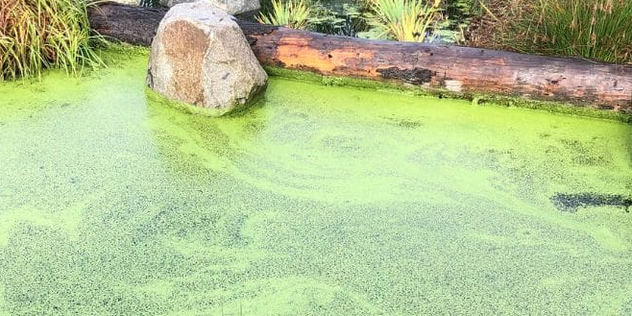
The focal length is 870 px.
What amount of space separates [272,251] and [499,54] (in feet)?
4.83

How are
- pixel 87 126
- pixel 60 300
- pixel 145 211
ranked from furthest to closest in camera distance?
1. pixel 87 126
2. pixel 145 211
3. pixel 60 300

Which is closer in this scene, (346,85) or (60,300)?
(60,300)

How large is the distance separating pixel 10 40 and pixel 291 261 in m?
1.79

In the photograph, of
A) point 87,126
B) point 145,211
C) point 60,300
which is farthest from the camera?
point 87,126

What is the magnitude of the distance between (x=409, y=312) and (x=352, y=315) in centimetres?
15

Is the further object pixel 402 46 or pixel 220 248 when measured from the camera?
pixel 402 46

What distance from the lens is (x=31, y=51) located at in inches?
141

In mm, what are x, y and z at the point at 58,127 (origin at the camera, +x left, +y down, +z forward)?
(959, -114, 3218)

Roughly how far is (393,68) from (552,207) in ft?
3.40

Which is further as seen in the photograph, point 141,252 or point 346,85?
point 346,85

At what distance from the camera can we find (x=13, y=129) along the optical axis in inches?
126

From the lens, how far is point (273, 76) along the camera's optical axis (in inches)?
147

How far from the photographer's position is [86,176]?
113 inches

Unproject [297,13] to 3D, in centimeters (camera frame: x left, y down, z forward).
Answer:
(9, -72, 437)

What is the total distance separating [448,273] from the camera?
241cm

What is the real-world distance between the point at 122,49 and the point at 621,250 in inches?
94.6

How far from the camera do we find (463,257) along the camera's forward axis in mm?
2489

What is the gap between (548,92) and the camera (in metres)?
3.41

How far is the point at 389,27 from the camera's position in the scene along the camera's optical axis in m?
4.29

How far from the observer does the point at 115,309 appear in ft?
7.27

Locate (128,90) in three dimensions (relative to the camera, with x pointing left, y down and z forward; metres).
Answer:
(0.77, -0.27, 3.56)

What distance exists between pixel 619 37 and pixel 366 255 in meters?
1.63
